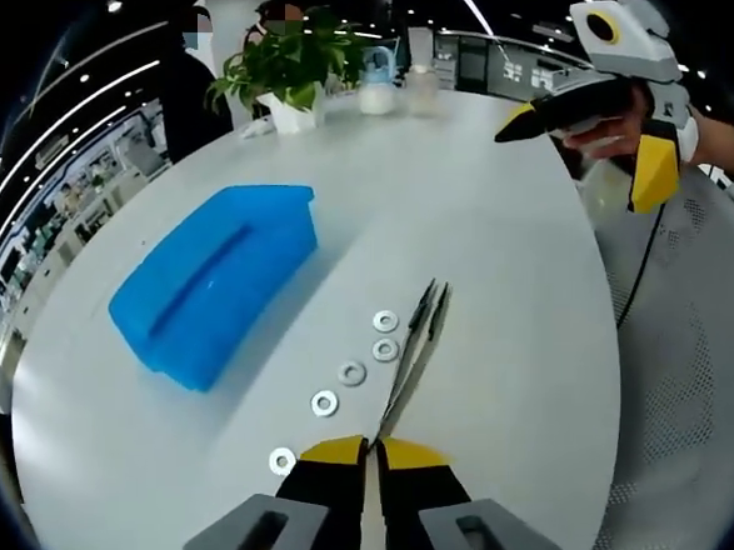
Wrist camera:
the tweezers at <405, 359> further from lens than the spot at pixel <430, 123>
No
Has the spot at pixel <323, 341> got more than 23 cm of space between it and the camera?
No
